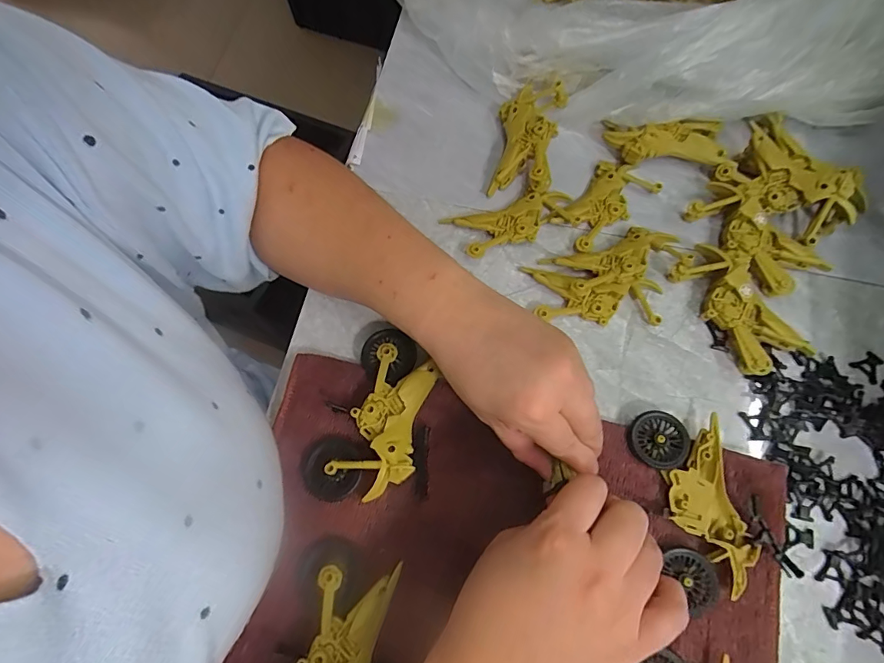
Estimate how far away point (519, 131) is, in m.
0.362
